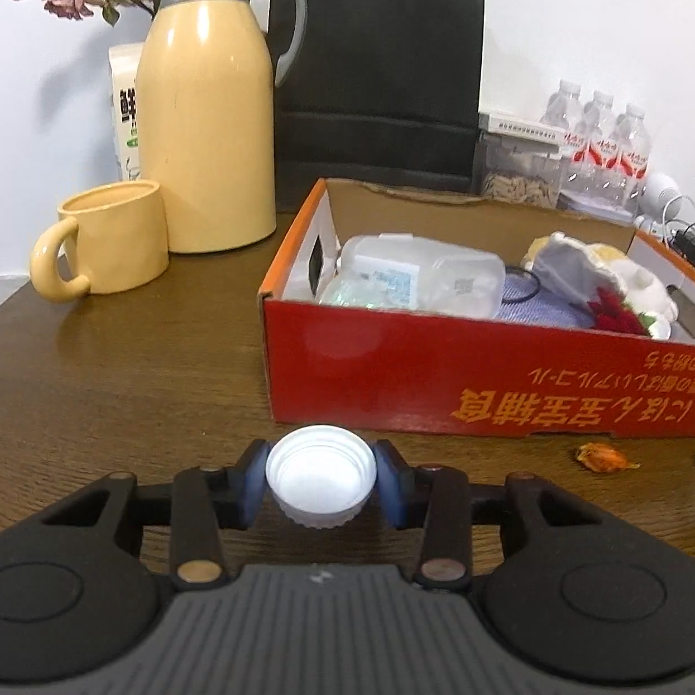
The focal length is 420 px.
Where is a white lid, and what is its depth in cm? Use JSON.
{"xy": [320, 469], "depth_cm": 13.6}
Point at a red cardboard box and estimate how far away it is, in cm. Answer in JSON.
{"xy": [345, 365], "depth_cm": 17.7}
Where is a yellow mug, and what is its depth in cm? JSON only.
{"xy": [113, 227], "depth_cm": 29.3}
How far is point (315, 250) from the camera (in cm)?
27.4
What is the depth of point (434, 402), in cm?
18.4
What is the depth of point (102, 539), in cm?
6.6
